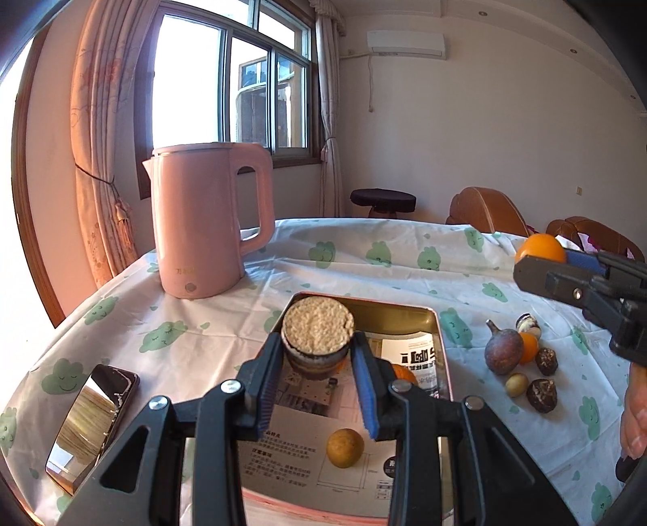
The distance from the camera to the surface at (319, 430) is 165 millimeters.
Comparing how far the surface at (225, 220) and the surface at (399, 257) are from the camera, the farther is the surface at (399, 257).
Of the surface at (253, 164) and the surface at (141, 192), the camera is closer to the surface at (253, 164).
Between the surface at (364, 83) and the surface at (401, 363), the lens is nearest to the surface at (401, 363).
The actual distance between the surface at (225, 220) and the surface at (364, 83) is close to 2591 millimeters.
distance from the surface at (319, 430) to the surface at (253, 164) is roughly 327 millimeters
